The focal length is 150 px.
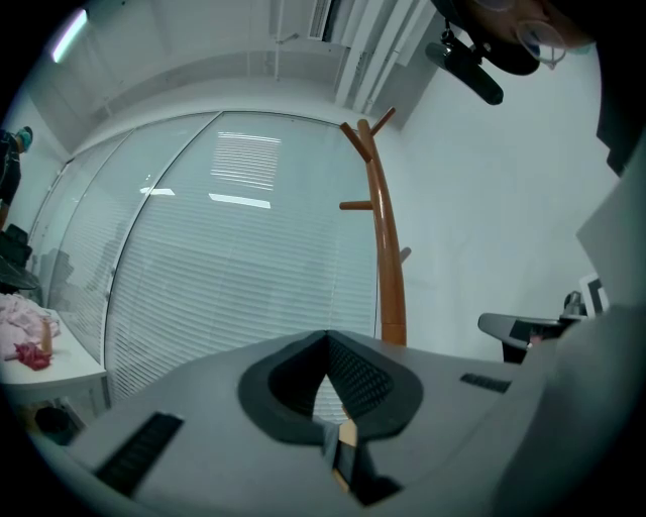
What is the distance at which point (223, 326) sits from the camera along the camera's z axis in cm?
35.5

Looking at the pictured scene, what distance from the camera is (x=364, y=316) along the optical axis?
1.501ft

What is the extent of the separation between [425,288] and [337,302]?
0.359 metres

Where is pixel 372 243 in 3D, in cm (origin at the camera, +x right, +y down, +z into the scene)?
(17.6, -5.6, 53.4)

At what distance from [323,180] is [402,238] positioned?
402mm

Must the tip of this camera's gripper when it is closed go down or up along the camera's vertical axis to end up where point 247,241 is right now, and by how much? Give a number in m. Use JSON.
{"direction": "up", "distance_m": 0.105}

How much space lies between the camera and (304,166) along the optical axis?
0.567 m

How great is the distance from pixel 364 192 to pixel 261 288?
54.2 centimetres

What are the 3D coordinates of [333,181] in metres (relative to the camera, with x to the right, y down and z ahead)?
(0.039, -0.318, 0.579)

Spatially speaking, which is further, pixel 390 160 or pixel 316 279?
pixel 390 160

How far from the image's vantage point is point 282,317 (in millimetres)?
404

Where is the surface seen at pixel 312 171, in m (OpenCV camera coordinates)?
(-0.048, -0.359, 0.568)

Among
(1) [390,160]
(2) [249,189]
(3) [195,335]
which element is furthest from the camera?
(1) [390,160]

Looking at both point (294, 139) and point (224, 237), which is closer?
point (224, 237)

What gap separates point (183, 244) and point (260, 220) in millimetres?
250

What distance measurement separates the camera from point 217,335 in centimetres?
34.4

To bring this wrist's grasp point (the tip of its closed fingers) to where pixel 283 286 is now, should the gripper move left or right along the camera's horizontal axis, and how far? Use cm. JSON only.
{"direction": "left", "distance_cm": 12.5}

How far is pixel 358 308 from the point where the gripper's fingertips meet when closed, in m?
0.377

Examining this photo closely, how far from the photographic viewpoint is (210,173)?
446 mm

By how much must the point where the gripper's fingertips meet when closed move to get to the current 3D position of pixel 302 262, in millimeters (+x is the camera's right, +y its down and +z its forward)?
(-73, -45, 343)

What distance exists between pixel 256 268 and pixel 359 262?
32.4cm

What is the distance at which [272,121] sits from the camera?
62.5 cm

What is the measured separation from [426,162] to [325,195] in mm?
659

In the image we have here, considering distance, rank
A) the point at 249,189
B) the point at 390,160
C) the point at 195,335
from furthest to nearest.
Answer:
the point at 390,160, the point at 249,189, the point at 195,335

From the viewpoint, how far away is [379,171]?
242 millimetres

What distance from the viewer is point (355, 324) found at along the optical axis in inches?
17.74
